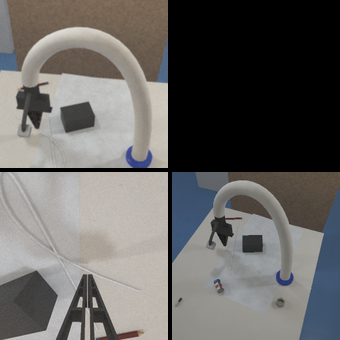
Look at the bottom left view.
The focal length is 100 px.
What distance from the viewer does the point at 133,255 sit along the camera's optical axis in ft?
0.52

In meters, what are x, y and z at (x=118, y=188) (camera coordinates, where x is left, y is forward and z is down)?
(-0.043, 0.109, -0.085)

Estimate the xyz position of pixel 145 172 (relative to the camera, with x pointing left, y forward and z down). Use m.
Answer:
(-0.073, 0.099, -0.098)

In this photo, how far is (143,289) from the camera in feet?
0.66

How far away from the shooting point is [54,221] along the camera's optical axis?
137mm

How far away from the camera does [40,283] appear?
0.620ft

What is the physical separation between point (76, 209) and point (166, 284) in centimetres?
21.3

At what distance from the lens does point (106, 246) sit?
0.15 metres

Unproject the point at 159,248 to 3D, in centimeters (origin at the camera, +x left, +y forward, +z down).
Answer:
(-11.8, 15.0, -1.3)

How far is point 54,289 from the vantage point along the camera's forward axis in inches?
8.48

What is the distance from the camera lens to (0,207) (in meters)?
0.13

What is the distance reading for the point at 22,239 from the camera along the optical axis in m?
0.15

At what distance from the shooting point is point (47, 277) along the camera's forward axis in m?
0.20
